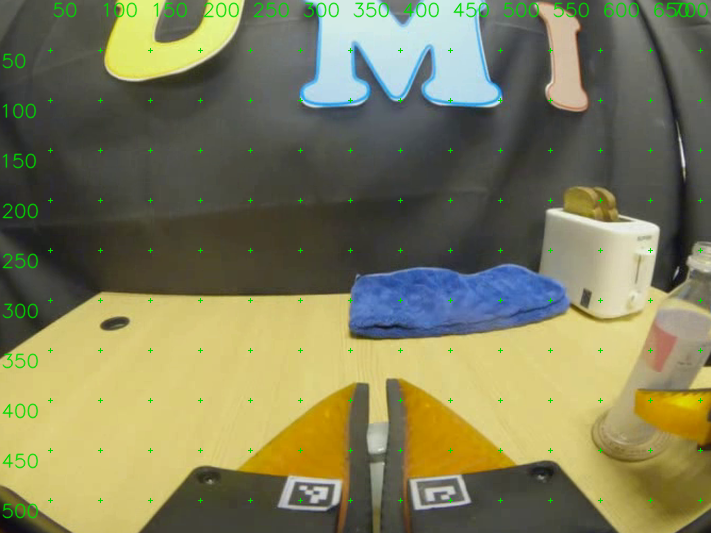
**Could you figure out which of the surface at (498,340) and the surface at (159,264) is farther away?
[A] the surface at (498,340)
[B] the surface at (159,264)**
[B] the surface at (159,264)

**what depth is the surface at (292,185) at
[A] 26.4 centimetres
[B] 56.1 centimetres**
[B] 56.1 centimetres

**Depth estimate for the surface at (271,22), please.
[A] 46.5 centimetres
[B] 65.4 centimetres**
[A] 46.5 centimetres

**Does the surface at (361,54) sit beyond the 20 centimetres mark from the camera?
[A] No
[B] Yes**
[B] Yes

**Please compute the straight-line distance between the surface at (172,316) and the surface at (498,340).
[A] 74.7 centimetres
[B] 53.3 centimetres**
[B] 53.3 centimetres

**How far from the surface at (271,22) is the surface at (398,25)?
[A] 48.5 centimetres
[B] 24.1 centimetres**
[B] 24.1 centimetres

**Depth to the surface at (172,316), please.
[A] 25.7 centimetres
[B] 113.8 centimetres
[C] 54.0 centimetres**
[C] 54.0 centimetres

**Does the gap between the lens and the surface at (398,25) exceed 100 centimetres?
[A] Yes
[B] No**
[B] No

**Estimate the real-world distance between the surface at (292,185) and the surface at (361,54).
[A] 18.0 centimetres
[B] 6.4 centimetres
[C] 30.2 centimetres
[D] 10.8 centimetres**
[C] 30.2 centimetres

